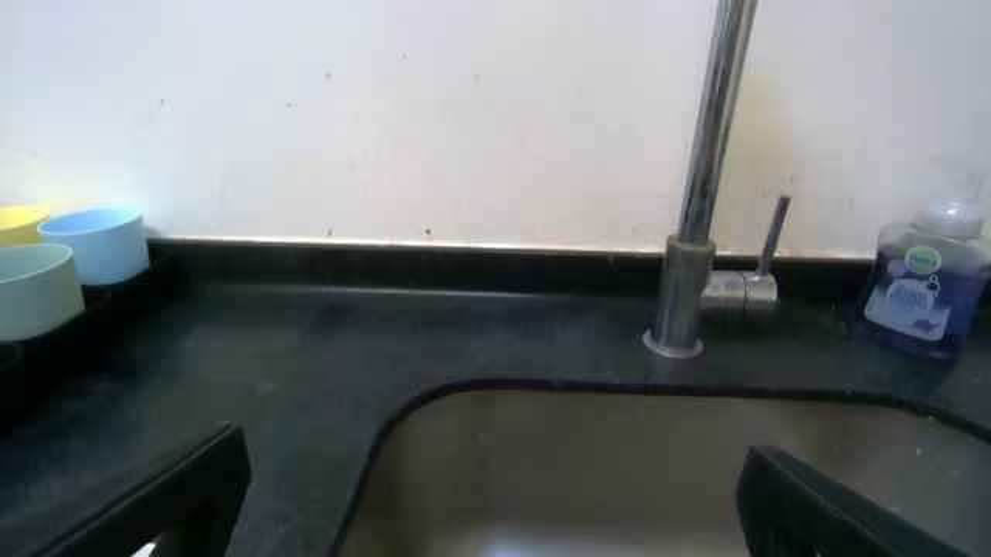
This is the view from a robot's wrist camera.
Distance from the fingertips to the faucet: 33.0 cm.
Measured along the approach axis, the fingertips are short of the black tray near [42, 361] by 20.8 cm.
Centering the tool tip on the black tray near [42, 361] calls for a sideways translation of 31.9 cm to the left.
